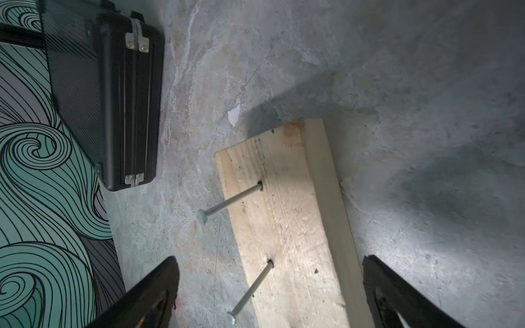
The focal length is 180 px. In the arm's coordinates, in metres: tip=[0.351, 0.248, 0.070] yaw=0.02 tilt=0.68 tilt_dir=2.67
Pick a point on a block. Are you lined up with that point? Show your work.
Block: at (292, 227)
Spot straight below the gripper: (291, 243)
Offset right in the picture ≈ 0.000 m
Offset up in the picture ≈ 0.010 m
Picture right, in the arm's axes = (cos(yaw), sin(yaw)) = (cos(0.02), sin(0.02)) = (1.000, 0.020)
Picture up, in the arm's axes = (-sin(yaw), cos(yaw)) = (-0.020, 1.000)
Move = offset right * picture right + offset up * picture up = 0.000 * (1.000, 0.020) + 0.010 * (-0.020, 1.000) = (0.000, 0.010) m
Target = tip + move = (0.351, 0.248) + (0.000, 0.010) = (0.351, 0.258) m
Length of the move = sqrt(0.000^2 + 0.010^2) = 0.010 m
Lined up (within 0.02 m)? 0.010 < 0.02, so yes
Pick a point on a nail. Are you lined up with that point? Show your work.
Nail: at (251, 290)
Spot straight below the gripper: (291, 243)
Offset right in the picture ≈ -0.020 m
Offset up in the picture ≈ -0.031 m
Picture right, in the arm's axes = (cos(yaw), sin(yaw)) = (cos(0.02), sin(0.02)) = (1.000, 0.020)
Picture up, in the arm's axes = (-sin(yaw), cos(yaw)) = (-0.020, 1.000)
Move = offset right * picture right + offset up * picture up = -0.020 * (1.000, 0.020) + (-0.031) * (-0.020, 1.000) = (-0.019, -0.031) m
Target = tip + move = (0.351, 0.248) + (-0.019, -0.031) = (0.332, 0.217) m
Length of the move = sqrt((-0.019)^2 + (-0.031)^2) = 0.036 m
Lined up (within 0.02 m)? 0.036 >= 0.02, so no
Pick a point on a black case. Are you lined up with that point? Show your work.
Black case: at (108, 94)
Spot straight below the gripper: (291, 243)
Offset right in the picture ≈ -0.227 m
Offset up in the picture ≈ 0.102 m
Picture right, in the arm's axes = (cos(yaw), sin(yaw)) = (cos(0.02), sin(0.02)) = (1.000, 0.020)
Picture up, in the arm's axes = (-sin(yaw), cos(yaw)) = (-0.020, 1.000)
Move = offset right * picture right + offset up * picture up = -0.227 * (1.000, 0.020) + 0.102 * (-0.020, 1.000) = (-0.229, 0.097) m
Target = tip + move = (0.351, 0.248) + (-0.229, 0.097) = (0.122, 0.345) m
Length of the move = sqrt((-0.229)^2 + 0.097^2) = 0.249 m
Lined up (within 0.02 m)? 0.249 >= 0.02, so no
